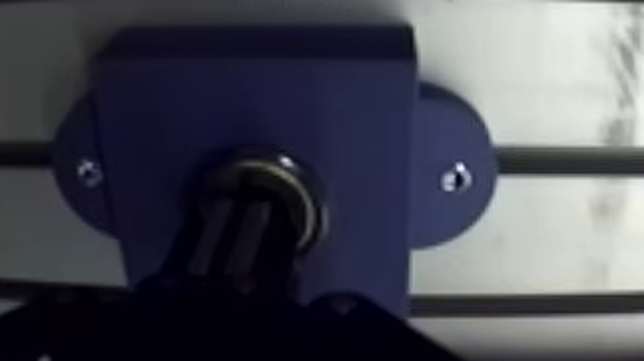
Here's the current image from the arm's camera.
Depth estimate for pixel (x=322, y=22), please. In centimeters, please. 18.5 cm.
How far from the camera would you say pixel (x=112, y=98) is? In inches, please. 6.8 in.
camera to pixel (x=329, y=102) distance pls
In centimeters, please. 17.1 cm.
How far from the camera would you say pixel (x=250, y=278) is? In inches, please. 5.6 in.
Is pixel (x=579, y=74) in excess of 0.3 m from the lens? No.
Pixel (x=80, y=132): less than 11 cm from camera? No.
